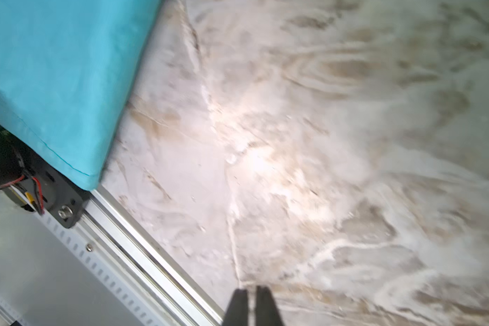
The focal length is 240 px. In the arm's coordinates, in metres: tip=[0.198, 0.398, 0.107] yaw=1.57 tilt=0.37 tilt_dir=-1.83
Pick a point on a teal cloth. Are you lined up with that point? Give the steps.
Teal cloth: at (35, 29)
Going straight down, the gripper lands at: (298, 193)
Error right in the image ≈ -0.192 m
Error up in the image ≈ 0.106 m
Image right, in the arm's axes = (cos(yaw), sin(yaw)) = (cos(1.57), sin(1.57)) = (0.001, 1.000)
Image up, in the arm's axes = (-sin(yaw), cos(yaw)) = (-1.000, 0.001)
Move = error right × image right + error up × image up = -0.192 × (0.001, 1.000) + 0.106 × (-1.000, 0.001) = (-0.106, -0.192) m
Target = tip + move = (0.198, 0.398) + (-0.106, -0.192) = (0.092, 0.206) m
Length of the move = √((-0.106)² + (-0.192)²) = 0.219 m
Lined up (within 0.02 m)? 0.219 ≥ 0.02, so no
